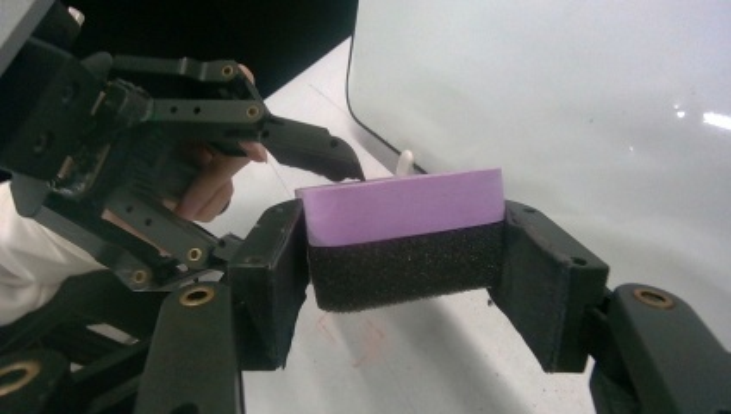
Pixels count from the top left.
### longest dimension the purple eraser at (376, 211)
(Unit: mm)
48 mm

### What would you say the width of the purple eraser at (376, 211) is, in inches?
0.5 in

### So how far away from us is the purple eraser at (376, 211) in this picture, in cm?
8.6 cm

